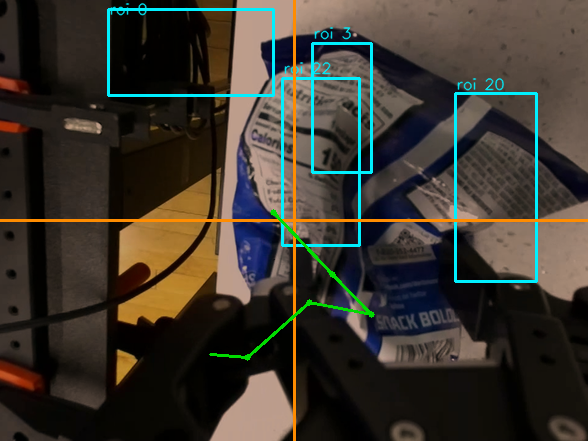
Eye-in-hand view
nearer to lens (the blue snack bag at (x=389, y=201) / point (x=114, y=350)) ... the blue snack bag at (x=389, y=201)
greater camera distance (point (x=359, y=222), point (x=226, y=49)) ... point (x=226, y=49)
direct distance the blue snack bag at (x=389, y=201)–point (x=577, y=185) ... 2.3 inches
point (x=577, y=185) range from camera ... 5.7 inches
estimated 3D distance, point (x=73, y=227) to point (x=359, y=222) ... 8.0 inches
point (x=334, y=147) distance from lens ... 5.8 inches
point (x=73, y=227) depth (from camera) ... 11.1 inches
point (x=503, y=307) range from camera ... 4.5 inches
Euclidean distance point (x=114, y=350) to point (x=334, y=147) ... 9.8 inches
